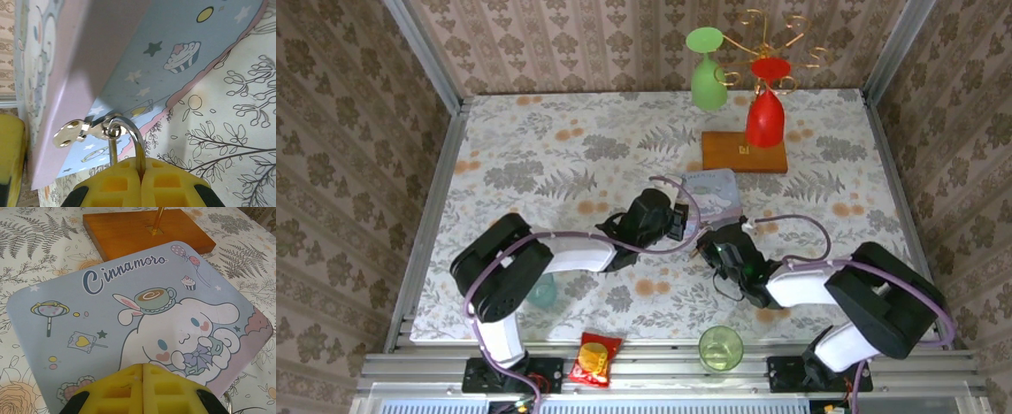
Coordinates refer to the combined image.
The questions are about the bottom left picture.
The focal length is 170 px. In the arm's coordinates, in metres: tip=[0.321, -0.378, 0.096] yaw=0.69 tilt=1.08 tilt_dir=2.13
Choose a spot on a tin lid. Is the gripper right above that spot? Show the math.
Tin lid: at (108, 319)
Where the gripper would land: (138, 376)
Offset right in the picture ≈ -0.022 m
Offset up in the picture ≈ 0.038 m
Picture right, in the arm's axes = (cos(yaw), sin(yaw)) = (cos(0.69), sin(0.69)) = (0.771, 0.637)
Picture up, in the arm's axes = (-sin(yaw), cos(yaw)) = (-0.637, 0.771)
Move = offset right * picture right + offset up * picture up = -0.022 * (0.771, 0.637) + 0.038 * (-0.637, 0.771) = (-0.041, 0.015) m
New position = tip + move = (0.321, -0.378) + (-0.041, 0.015) = (0.280, -0.363) m
Length of the move = sqrt((-0.041)^2 + 0.015^2) = 0.044 m
Lined up (within 0.02 m)? 0.044 >= 0.02, so no
